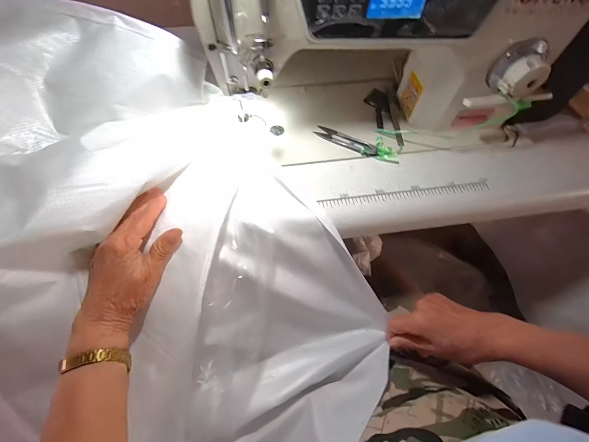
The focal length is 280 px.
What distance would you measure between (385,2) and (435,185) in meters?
0.221

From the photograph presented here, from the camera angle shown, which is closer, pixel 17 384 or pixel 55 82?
pixel 17 384

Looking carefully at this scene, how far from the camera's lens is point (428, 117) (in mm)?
418

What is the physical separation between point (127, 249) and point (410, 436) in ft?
1.128

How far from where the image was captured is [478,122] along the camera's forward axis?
40.7 cm

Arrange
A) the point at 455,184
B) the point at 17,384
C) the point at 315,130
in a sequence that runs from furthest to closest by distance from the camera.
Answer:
the point at 315,130
the point at 455,184
the point at 17,384

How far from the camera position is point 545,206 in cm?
38.3

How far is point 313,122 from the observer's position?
446 mm

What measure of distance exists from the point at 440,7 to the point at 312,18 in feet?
0.424

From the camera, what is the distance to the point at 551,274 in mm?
585

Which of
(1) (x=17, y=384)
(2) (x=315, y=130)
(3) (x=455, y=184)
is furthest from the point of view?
(2) (x=315, y=130)

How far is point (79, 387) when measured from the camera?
0.237 metres

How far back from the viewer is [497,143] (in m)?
0.413

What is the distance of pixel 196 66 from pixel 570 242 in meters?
0.742

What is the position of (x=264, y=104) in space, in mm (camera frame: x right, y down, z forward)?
(-48, -187, 456)

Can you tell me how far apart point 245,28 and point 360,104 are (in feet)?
0.770

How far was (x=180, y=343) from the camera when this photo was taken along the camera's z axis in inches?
11.68

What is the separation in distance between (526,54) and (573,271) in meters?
0.466

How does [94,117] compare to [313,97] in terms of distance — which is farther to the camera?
[313,97]

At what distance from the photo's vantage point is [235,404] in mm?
350

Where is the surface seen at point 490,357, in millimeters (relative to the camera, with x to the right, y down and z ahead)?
(214, 148, 308)

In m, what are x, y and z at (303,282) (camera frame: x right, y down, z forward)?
(0.012, 0.083, 0.380)
